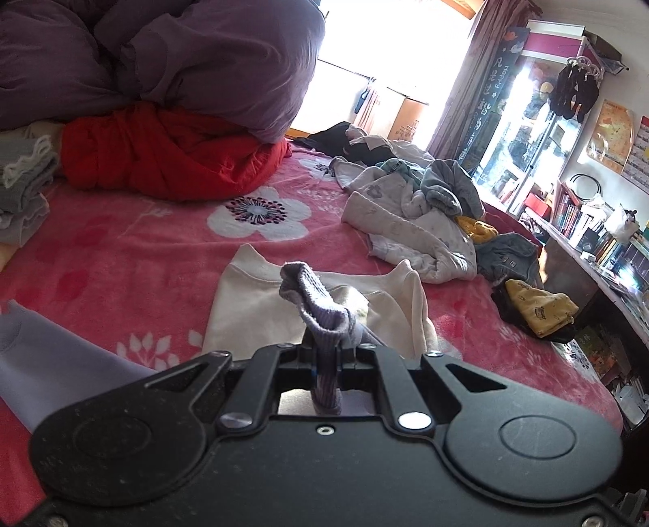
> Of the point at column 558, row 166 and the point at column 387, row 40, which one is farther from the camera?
The point at column 387, row 40
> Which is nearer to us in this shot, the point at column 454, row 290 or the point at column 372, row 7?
The point at column 454, row 290
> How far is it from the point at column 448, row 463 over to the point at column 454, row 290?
0.55 meters
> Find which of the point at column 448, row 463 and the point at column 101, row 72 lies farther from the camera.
The point at column 101, row 72
